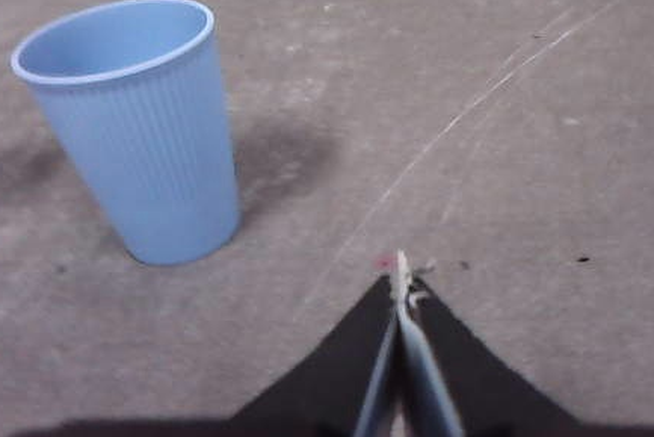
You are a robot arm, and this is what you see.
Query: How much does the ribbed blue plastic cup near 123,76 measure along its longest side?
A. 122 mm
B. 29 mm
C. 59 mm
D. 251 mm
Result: A
